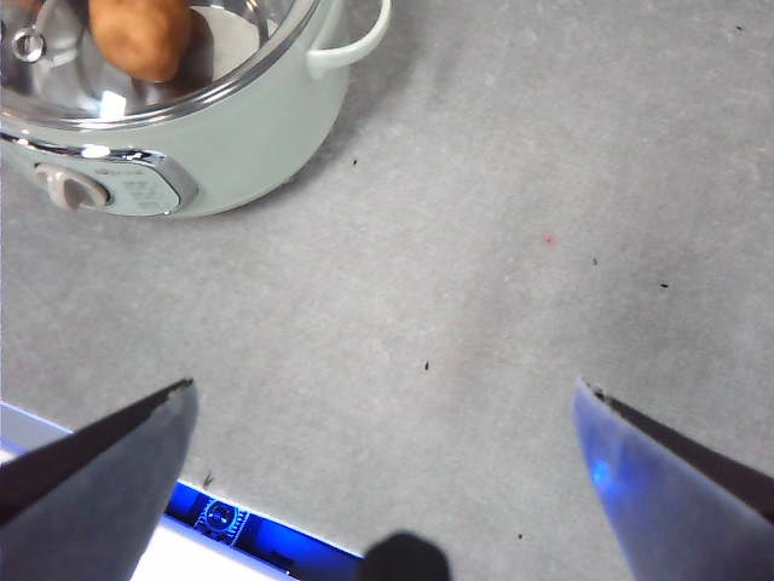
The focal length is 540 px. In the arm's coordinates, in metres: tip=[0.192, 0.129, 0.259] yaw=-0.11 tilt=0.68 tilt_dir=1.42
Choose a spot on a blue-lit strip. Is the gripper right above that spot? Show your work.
Blue-lit strip: at (260, 535)
Where the gripper would land: (378, 438)
Gap right in the picture ≈ -0.017 m
Gap up in the picture ≈ -0.023 m
Picture right, in the arm's axes = (cos(yaw), sin(yaw)) = (cos(-0.11), sin(-0.11)) = (0.994, -0.110)
Picture up, in the arm's axes = (-sin(yaw), cos(yaw)) = (0.110, 0.994)
Move = gap right * picture right + gap up * picture up = -0.017 * (0.994, -0.110) + (-0.023) * (0.110, 0.994) = (-0.019, -0.021) m
Target = tip + move = (0.192, 0.129) + (-0.019, -0.021) = (0.173, 0.108) m
Distance to move = sqrt((-0.019)^2 + (-0.021)^2) = 0.028 m
Lined up (within 0.02 m)? 0.028 >= 0.02, so no
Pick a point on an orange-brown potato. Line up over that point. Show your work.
Orange-brown potato: at (138, 34)
Where the gripper would land: (378, 438)
Gap right in the picture ≈ -0.148 m
Gap up in the picture ≈ 0.221 m
Picture right, in the arm's axes = (cos(yaw), sin(yaw)) = (cos(-0.11), sin(-0.11)) = (0.994, -0.110)
Picture up, in the arm's axes = (-sin(yaw), cos(yaw)) = (0.110, 0.994)
Move = gap right * picture right + gap up * picture up = -0.148 * (0.994, -0.110) + 0.221 * (0.110, 0.994) = (-0.123, 0.236) m
Target = tip + move = (0.192, 0.129) + (-0.123, 0.236) = (0.069, 0.365) m
Distance to move = sqrt((-0.123)^2 + 0.236^2) = 0.266 m
Lined up already (within 0.02 m)? 0.266 >= 0.02, so no
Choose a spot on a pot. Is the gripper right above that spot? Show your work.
Pot: at (229, 133)
Where the gripper would land: (378, 438)
Gap right in the picture ≈ -0.090 m
Gap up in the picture ≈ 0.160 m
Picture right, in the arm's axes = (cos(yaw), sin(yaw)) = (cos(-0.11), sin(-0.11)) = (0.994, -0.110)
Picture up, in the arm's axes = (-sin(yaw), cos(yaw)) = (0.110, 0.994)
Move = gap right * picture right + gap up * picture up = -0.090 * (0.994, -0.110) + 0.160 * (0.110, 0.994) = (-0.072, 0.169) m
Target = tip + move = (0.192, 0.129) + (-0.072, 0.169) = (0.120, 0.298) m
Distance to move = sqrt((-0.072)^2 + 0.169^2) = 0.184 m
Lined up (within 0.02 m)? 0.184 >= 0.02, so no
